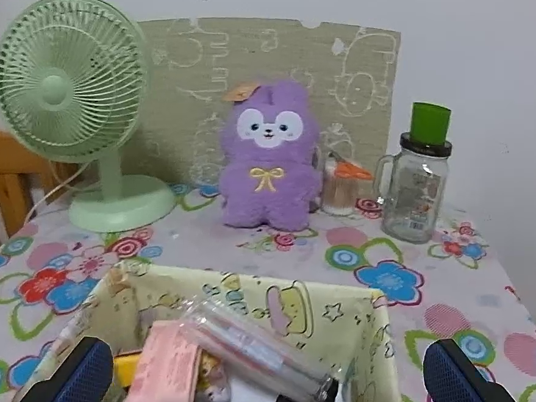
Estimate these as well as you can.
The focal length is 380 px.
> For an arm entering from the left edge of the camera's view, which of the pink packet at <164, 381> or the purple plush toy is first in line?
The pink packet.
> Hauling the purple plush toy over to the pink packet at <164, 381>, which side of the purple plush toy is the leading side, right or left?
Left.
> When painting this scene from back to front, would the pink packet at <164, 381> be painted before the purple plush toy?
No.
